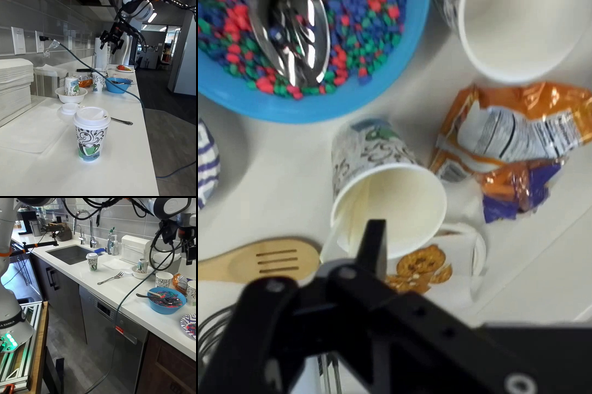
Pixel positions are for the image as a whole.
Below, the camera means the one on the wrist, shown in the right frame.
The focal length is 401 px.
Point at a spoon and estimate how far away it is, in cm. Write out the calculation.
Location: (315, 44)
Endpoints: (258, 43), (330, 43)
Size in pixels = 330 − 258 = 72 px
Real size ≈ 4.6 cm
Depth = focal length × real size ÷ size in pixels = 401 × 4.6 ÷ 72 = 25.6 cm
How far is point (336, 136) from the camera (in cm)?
35.7
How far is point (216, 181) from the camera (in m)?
0.325
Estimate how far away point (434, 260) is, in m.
0.481
